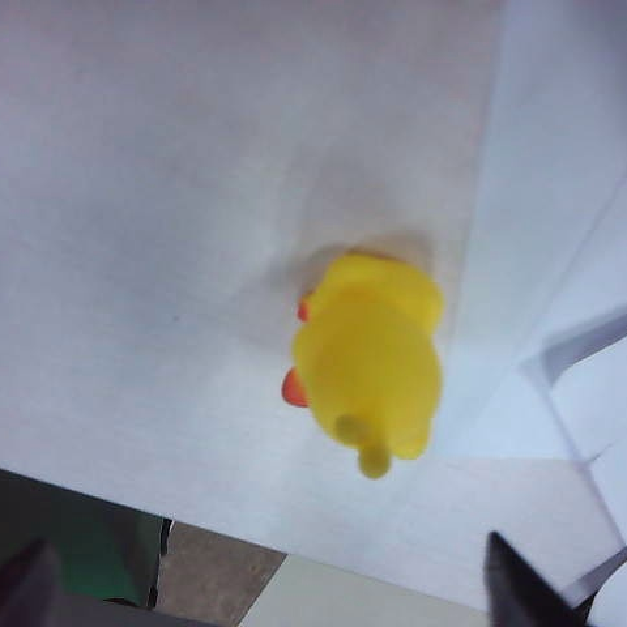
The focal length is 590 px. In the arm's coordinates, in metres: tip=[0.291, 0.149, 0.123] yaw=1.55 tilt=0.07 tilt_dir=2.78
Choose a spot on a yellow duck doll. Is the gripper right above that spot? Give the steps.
Yellow duck doll: at (367, 375)
Going straight down, the gripper lands at: (293, 350)
Gap right in the image ≈ 0.018 m
Gap up in the image ≈ 0.003 m
Image right, in the arm's axes = (cos(yaw), sin(yaw)) = (cos(1.55), sin(1.55)) = (0.021, 1.000)
Image up, in the arm's axes = (-sin(yaw), cos(yaw)) = (-1.000, 0.021)
Move = gap right × image right + gap up × image up = 0.018 × (0.021, 1.000) + 0.003 × (-1.000, 0.021) = (-0.003, 0.018) m
New position = tip + move = (0.291, 0.149) + (-0.003, 0.018) = (0.288, 0.167) m
Length of the move = √((-0.003)² + 0.018²) = 0.018 m
Lined up (within 0.02 m)? 0.018 < 0.02, so yes
